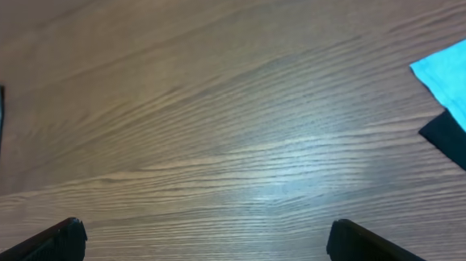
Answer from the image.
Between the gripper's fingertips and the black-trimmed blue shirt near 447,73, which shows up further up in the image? the black-trimmed blue shirt near 447,73
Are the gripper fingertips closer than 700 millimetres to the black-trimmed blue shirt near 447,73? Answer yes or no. yes
